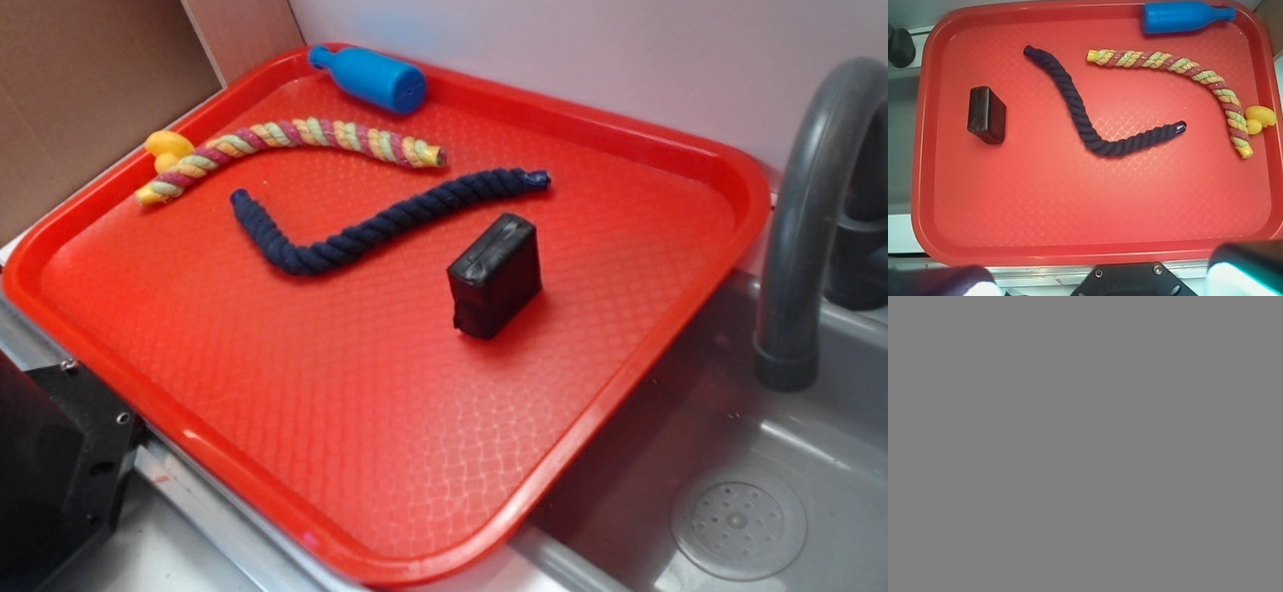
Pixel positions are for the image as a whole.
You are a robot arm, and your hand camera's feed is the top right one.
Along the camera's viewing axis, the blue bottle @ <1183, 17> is 30.1 cm out.
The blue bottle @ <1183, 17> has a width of 3.3 cm.
